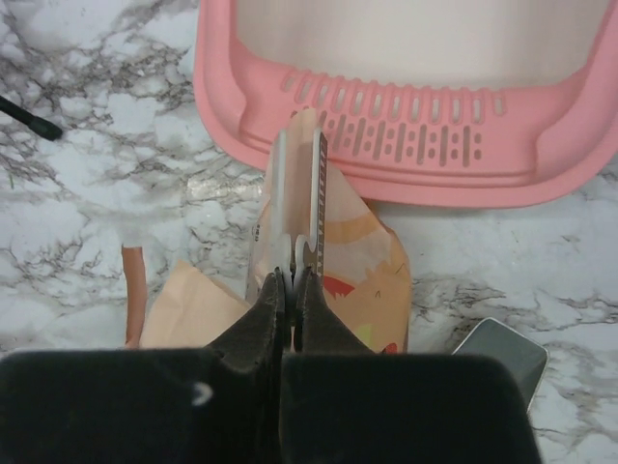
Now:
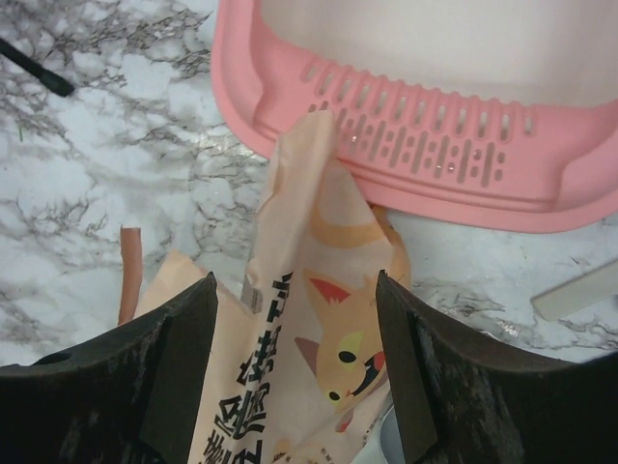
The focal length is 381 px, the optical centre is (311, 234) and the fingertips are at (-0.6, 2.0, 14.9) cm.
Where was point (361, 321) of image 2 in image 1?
[368, 313]
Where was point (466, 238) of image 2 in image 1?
[458, 229]
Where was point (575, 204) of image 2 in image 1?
[552, 174]
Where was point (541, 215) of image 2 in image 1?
[523, 188]
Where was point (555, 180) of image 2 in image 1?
[531, 151]
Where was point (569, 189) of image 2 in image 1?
[545, 159]
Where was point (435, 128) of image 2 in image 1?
[411, 119]
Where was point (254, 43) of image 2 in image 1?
[233, 59]
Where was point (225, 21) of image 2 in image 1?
[204, 45]
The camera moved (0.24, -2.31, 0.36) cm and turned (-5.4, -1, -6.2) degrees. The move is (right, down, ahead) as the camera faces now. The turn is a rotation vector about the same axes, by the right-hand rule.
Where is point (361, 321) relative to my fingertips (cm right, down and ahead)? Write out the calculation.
In image 1: (368, 313)
Lens distortion: small
Without the rotation = (368, 313) rotated by (5.4, 1, 6.2) degrees = (367, 282)
Parallax in y = 282 - 321 = -39 px
Pixels from centre = 282 - 234 = 48 px
Depth = (focal length * move down - pixels from centre * move ahead) / parallax = (381 * (-2.31) - 48 * 0.36) / (-39) = (-880.11 - 17.28) / (-39) = -897.39 / (-39) = 23.0 cm
Right of the camera = (x - centre x) * depth / focal length = (361 - 311) * 23.0 / 381 = 3.0 cm
Down from the camera = (y - centre y) * depth / focal length = (321 - 234) * 23.0 / 381 = 5.3 cm
Offset = (right, down, depth) - fingertips = (3.0, 5.3, 23.0) - (-0.6, 2.0, 14.9) = (3.6, 3.3, 8.1) cm
Between the fingers? no
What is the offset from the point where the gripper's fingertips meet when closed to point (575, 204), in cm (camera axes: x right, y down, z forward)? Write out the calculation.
In image 1: (552, 174)
Lens distortion: small
Without the rotation = (552, 174) rotated by (5.4, 1, 6.2) degrees = (573, 163)
Parallax in y = 163 - 204 = -41 px
Pixels from centre = 163 - 234 = -71 px
Depth = (focal length * move down - pixels from centre * move ahead) / parallax = (381 * (-2.31) - (-71) * 0.36) / (-41) = (-880.11 - (-25.56)) / (-41) = -854.55 / (-41) = 20.8 cm
Right of the camera ≈ 14.6 cm
Down from the camera ≈ -1.6 cm
Offset = (right, down, depth) - fingertips = (14.6, -1.6, 20.8) - (-0.6, 2.0, 14.9) = (15.2, -3.6, 5.9) cm
Between the fingers? no
